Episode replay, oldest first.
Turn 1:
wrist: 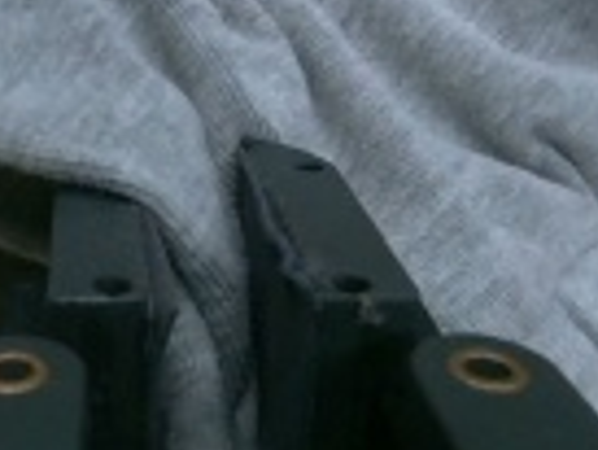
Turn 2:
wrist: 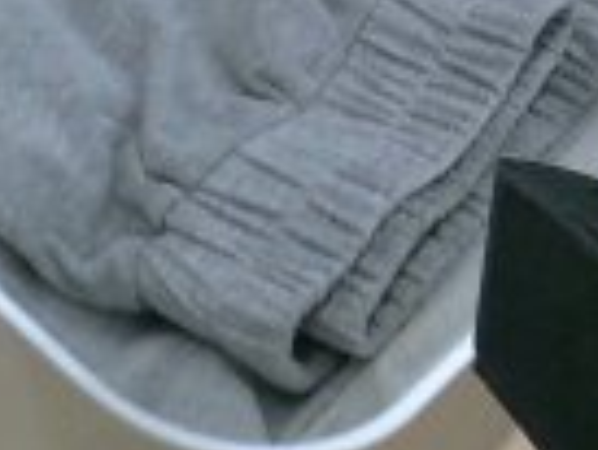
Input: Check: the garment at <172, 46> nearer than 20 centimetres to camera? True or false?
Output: false
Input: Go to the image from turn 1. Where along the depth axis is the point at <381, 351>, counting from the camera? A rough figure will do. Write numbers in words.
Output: seven centimetres
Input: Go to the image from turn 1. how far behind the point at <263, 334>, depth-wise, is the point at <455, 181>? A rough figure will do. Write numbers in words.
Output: four centimetres
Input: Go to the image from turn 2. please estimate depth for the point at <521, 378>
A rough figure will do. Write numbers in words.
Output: ten centimetres
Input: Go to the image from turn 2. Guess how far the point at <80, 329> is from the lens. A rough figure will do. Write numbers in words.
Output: twenty-two centimetres
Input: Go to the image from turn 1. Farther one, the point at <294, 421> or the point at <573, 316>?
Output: the point at <573, 316>
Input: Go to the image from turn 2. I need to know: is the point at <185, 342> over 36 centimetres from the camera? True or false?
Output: false
